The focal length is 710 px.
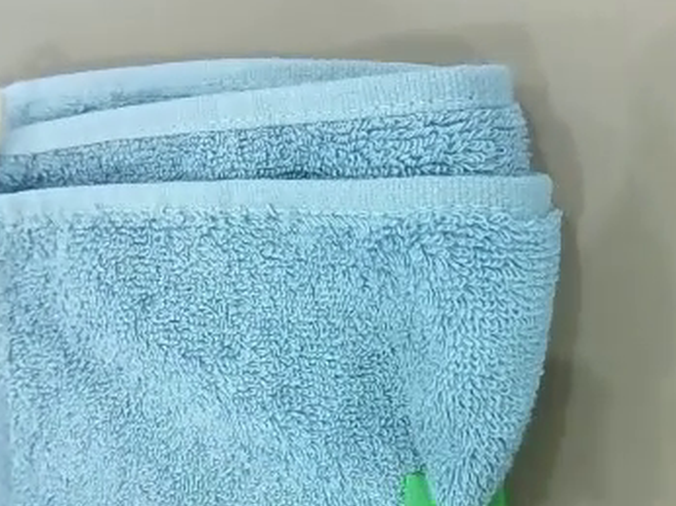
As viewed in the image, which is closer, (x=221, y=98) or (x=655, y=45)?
(x=655, y=45)

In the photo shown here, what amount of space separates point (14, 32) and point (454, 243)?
0.503ft

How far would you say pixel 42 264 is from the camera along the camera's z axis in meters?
0.167

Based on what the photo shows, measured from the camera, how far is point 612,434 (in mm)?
140

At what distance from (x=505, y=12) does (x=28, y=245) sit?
0.124 metres

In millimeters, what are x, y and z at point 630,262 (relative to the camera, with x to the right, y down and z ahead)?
(58, 1, 134)

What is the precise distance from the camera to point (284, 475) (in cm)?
15.2

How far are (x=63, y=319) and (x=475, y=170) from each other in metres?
0.105

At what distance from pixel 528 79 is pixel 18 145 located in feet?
0.413

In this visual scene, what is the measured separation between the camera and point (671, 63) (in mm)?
125

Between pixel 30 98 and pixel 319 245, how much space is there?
94mm

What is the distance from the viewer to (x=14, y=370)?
17.3 cm

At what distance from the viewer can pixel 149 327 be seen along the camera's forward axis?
0.158 meters

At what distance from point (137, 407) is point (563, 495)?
0.333ft

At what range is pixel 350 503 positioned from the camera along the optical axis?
14.7 centimetres

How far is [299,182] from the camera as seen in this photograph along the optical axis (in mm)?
142

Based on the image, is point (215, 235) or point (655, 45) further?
point (215, 235)

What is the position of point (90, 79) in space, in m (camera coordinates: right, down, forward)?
(-0.063, -0.044, 0.168)

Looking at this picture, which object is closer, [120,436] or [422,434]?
[422,434]

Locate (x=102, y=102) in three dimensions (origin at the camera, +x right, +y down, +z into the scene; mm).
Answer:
(-58, -37, 166)

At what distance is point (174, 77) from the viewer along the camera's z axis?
0.528 ft
